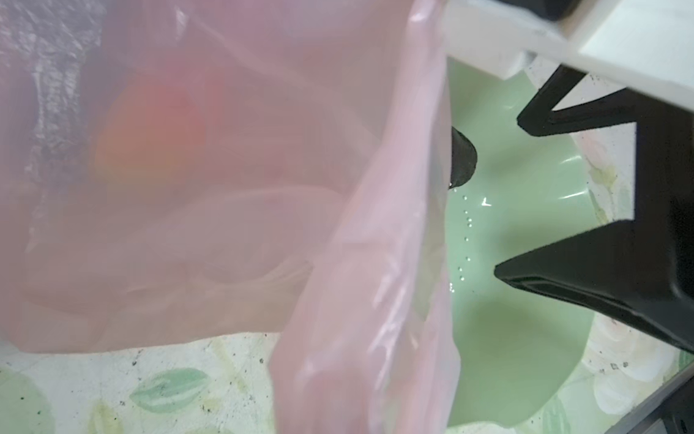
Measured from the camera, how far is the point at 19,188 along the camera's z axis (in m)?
0.195

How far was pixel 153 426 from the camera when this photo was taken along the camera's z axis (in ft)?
0.719

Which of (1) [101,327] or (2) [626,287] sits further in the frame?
(1) [101,327]

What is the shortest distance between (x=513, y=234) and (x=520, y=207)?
0.020 meters

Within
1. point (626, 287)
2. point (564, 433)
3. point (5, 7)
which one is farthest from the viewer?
point (564, 433)

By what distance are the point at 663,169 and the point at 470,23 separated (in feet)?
0.214

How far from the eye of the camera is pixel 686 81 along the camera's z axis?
8.8 centimetres

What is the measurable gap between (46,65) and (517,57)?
21.3cm

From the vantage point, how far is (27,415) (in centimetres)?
19.9

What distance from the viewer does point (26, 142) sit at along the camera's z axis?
19.6 centimetres

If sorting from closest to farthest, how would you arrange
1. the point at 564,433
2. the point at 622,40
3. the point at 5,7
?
the point at 622,40 < the point at 5,7 < the point at 564,433

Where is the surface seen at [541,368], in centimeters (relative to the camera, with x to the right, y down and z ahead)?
(11.7, 8.4, 25.6)

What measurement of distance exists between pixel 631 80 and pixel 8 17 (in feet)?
0.821

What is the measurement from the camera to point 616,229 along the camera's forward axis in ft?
0.382

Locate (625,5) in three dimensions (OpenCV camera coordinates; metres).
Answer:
(0.062, -0.044, 0.089)

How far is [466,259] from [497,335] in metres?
0.054

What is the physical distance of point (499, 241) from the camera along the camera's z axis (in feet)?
1.031

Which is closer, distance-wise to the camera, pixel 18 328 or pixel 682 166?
pixel 682 166

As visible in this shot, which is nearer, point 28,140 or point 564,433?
point 28,140

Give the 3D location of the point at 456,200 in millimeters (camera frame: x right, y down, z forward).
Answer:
(83, -13, 316)

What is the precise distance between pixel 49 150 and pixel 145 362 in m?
0.111

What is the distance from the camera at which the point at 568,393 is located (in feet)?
1.106

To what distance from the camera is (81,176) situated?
20.3 cm
